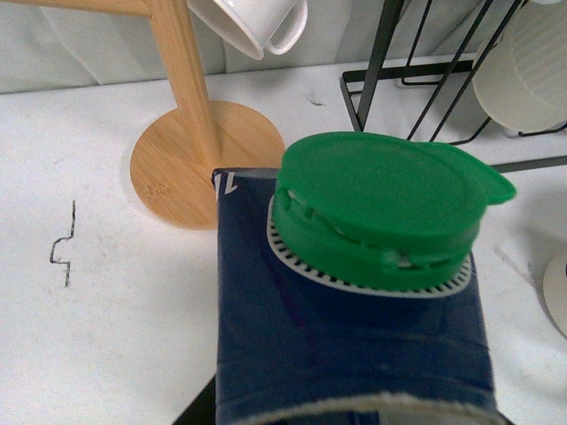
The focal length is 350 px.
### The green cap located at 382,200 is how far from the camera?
Maybe 0.060 metres.

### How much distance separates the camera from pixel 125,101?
I'd estimate 0.331 metres.

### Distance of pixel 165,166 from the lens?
That's 0.281 metres.

